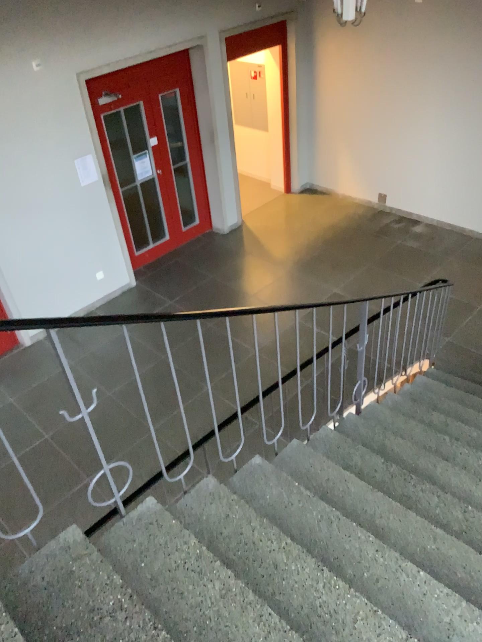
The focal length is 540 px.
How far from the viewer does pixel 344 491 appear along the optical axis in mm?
2531

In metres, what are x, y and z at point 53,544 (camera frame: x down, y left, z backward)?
(0.78, 0.63, -1.82)

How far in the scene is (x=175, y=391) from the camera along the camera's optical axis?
206 centimetres

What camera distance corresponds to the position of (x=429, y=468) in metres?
2.97

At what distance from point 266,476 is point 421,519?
0.75 metres

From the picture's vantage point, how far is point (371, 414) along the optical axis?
11.7ft

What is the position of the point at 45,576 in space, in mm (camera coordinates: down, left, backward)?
(830, 614, -1694)

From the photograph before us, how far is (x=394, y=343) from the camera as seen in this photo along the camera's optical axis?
3.72 meters

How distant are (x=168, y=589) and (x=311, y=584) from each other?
1.69ft

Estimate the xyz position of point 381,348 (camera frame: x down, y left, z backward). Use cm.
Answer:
(23, -94, -357)

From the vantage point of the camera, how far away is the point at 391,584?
6.69 ft

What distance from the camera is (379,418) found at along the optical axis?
11.5 ft

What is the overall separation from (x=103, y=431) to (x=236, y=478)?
6.96 ft

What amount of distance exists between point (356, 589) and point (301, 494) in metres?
0.47

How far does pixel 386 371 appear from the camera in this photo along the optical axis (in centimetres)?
376

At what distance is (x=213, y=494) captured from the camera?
230 centimetres

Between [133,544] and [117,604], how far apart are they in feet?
1.08
